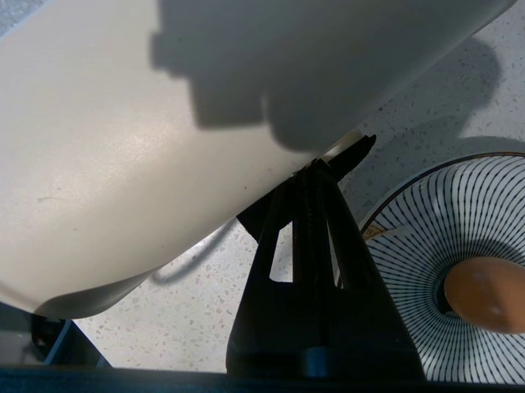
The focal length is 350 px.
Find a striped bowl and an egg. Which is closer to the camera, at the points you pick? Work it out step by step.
Striped bowl: pixel (508, 206), depth ≈ 21.2 cm
Egg: pixel (496, 295), depth ≈ 18.9 cm
Compare the depths: 18.9 < 21.2
Answer: egg
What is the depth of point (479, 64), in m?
0.214
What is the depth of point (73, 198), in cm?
6.0
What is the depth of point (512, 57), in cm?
21.2
